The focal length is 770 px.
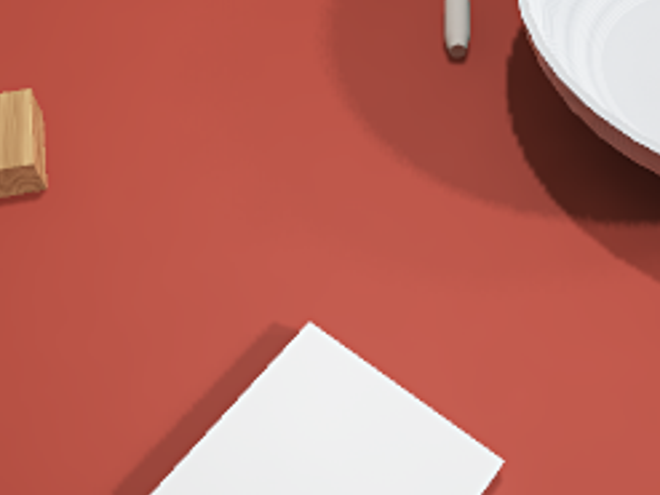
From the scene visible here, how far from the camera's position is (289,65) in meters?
0.281

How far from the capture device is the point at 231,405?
0.209 m

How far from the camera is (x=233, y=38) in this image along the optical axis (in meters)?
0.288

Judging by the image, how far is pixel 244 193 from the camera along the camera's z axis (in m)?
0.249

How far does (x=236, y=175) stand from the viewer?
0.832 feet

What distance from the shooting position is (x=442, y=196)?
0.249 metres

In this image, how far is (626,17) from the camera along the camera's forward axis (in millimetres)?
287

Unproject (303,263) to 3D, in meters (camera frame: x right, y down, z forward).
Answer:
(-0.008, 0.005, 0.235)

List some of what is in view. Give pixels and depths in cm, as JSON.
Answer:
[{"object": "block", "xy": [1, 145], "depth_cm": 24.3}, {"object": "tile", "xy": [327, 493], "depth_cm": 18.9}, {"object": "plug", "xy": [458, 20], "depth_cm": 28.0}]

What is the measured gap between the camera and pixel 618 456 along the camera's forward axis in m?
0.202
